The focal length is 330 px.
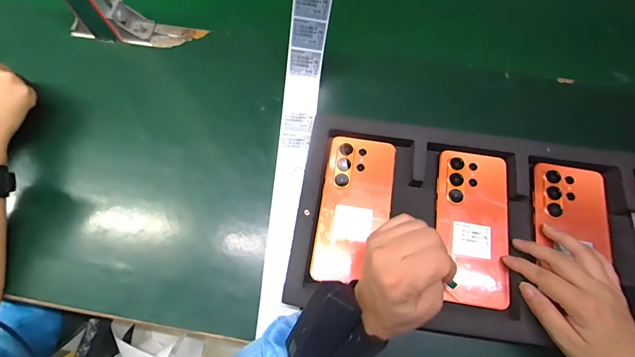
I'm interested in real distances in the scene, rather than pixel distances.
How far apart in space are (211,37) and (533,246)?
1.609 ft

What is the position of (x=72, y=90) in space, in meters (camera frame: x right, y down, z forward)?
(-0.330, -0.119, 0.447)

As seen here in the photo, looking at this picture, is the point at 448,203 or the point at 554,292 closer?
the point at 554,292

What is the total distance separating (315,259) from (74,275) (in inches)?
10.49

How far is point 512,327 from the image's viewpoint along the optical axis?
0.33 metres

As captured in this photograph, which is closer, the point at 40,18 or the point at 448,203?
the point at 448,203

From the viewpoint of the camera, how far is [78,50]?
1.552 feet

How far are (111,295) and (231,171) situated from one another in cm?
18.8

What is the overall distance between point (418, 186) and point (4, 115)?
475mm

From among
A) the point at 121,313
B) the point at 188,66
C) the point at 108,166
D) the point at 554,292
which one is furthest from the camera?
the point at 188,66

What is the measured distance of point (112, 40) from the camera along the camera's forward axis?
0.48 m

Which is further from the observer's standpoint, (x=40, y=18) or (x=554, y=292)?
(x=40, y=18)

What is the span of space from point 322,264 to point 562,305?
0.740 feet

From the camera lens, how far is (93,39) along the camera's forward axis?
1.586 ft

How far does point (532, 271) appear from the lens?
326mm

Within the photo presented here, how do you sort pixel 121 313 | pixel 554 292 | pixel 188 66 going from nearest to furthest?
pixel 554 292 < pixel 121 313 < pixel 188 66

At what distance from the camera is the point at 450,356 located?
0.35m

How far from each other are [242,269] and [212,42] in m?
0.33

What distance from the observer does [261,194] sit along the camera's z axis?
40.6 cm

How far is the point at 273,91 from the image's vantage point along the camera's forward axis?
44.5cm

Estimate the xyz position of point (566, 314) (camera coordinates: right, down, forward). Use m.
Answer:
(0.226, 0.123, 0.303)

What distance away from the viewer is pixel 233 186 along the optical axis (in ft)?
1.34

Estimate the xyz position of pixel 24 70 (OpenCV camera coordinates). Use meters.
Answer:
(-0.393, -0.145, 0.446)
